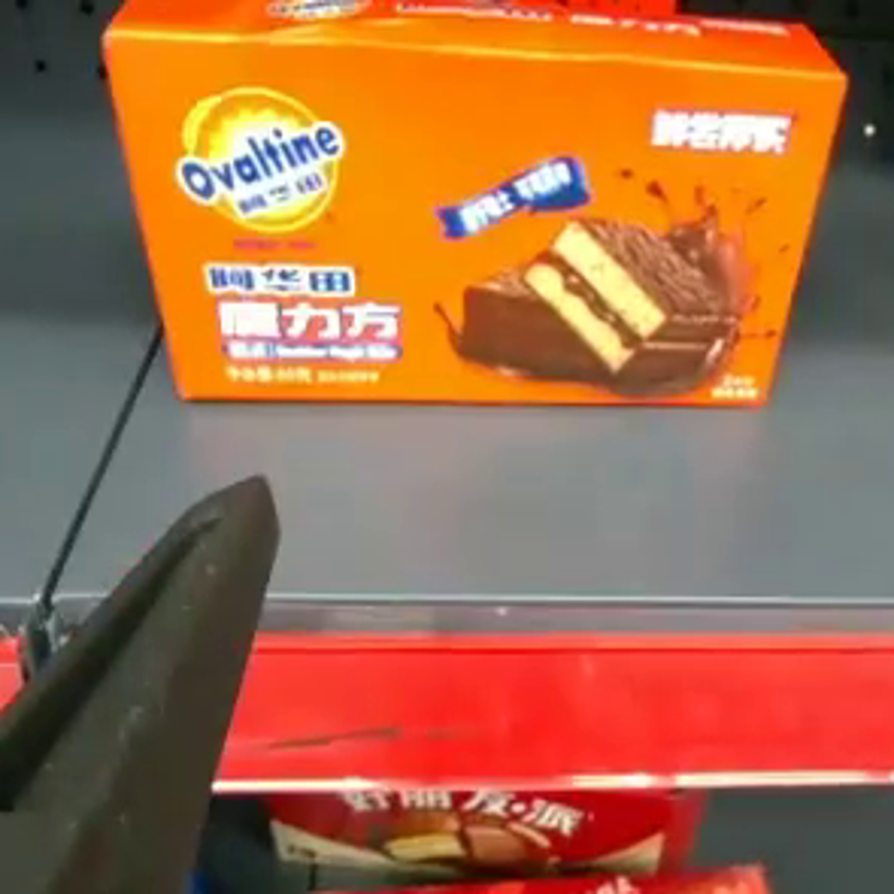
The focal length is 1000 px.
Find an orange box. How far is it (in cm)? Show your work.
Location: (477, 198)
Opposite edges: (138, 198), (814, 206)
Size in the image = √((814 - 138)² + (206 - 198)²) = 676 px
Real size ≈ 17.2 cm
Depth = focal length · real size / size in the image = 1000 · 17.2 / 676 = 25.4 cm
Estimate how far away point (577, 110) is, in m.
0.242
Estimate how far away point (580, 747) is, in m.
0.247
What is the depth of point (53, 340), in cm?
30.6
